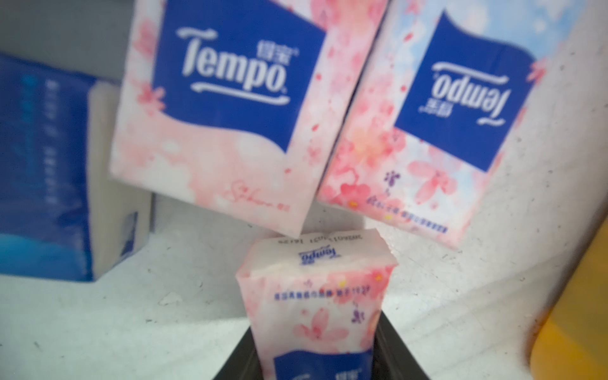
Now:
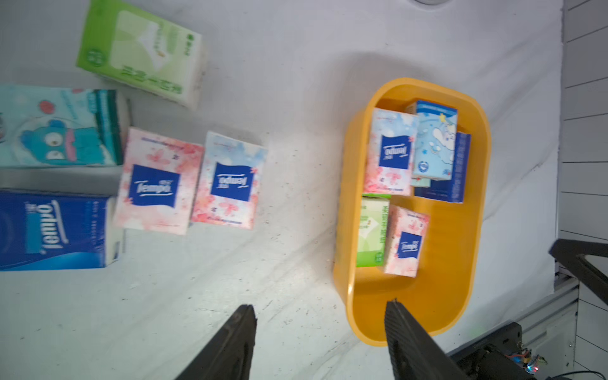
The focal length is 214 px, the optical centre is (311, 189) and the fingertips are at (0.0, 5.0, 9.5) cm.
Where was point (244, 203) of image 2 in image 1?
[475, 176]
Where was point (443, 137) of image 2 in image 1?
out of view
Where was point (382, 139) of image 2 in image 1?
out of view
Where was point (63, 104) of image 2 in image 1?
out of view
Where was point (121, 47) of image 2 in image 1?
out of view
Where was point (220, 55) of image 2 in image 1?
out of view
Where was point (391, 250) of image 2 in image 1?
out of view
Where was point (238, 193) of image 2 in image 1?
[472, 140]
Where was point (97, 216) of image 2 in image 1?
[58, 135]
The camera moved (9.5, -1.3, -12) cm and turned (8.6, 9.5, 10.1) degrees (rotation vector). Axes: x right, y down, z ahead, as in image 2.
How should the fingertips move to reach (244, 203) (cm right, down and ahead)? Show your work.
In image 1: (475, 176)
Lens distortion: small
With the camera's turn undone = (475, 176) rotated by (-8.6, -9.5, -10.1) degrees = (422, 185)
Parallax in x = 422 − 244 = 178 px
Pixels from centre = 422 − 311 = 111 px
Depth = (focal length × move right − pixels from centre × move ahead) / parallax = (214 × 9.5 − 111 × (-12)) / 178 = (2033 − (-1332)) / 178 = 3365 / 178 = 18.9 cm
Right of the camera = (x − centre x) × depth / focal length = (244 − 311) × 18.9 / 214 = -5.9 cm
Down from the camera = (y − centre y) × depth / focal length = (203 − 189) × 18.9 / 214 = 1.2 cm
Offset = (right, down, depth) − fingertips = (-5.9, 1.2, 18.9) − (0.0, 5.0, 9.5) = (-5.9, -3.8, 9.4) cm
Between the fingers? no
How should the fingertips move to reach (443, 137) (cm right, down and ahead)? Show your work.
In image 1: out of view, so can't triangulate
Depth ≈ 21.8 cm
Right of the camera ≈ 13.5 cm
Down from the camera ≈ -5.0 cm
Offset = (right, down, depth) − fingertips = (13.5, -5.0, 21.8) − (0.0, 5.0, 9.5) = (13.5, -10.0, 12.3) cm
Between the fingers? no
